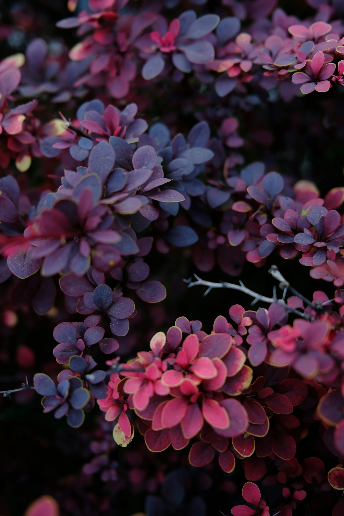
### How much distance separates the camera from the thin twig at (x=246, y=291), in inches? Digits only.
8.2

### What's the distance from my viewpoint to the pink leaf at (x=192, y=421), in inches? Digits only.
7.3

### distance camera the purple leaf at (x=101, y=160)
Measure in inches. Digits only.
7.9

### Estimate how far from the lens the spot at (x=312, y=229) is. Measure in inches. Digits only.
9.4

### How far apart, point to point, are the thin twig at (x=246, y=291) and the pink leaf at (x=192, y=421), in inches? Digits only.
2.5

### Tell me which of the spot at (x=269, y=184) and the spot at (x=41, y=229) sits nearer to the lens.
spot at (x=41, y=229)

